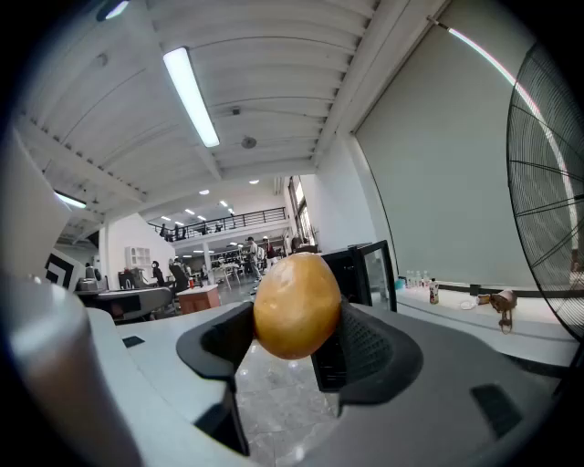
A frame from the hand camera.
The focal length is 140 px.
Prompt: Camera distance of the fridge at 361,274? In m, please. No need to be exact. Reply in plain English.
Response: Around 0.7 metres.

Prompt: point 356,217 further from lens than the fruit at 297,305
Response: yes

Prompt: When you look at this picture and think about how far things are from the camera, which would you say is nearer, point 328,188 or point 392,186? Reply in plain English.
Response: I'd say point 392,186.

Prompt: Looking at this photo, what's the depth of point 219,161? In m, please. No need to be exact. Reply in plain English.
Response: It's 2.3 metres away.

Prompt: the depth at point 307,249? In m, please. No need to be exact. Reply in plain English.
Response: I'd say 3.0 metres.

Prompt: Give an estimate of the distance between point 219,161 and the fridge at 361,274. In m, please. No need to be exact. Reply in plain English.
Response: About 3.0 metres apart.

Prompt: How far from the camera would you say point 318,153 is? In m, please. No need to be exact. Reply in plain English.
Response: About 2.6 metres from the camera.

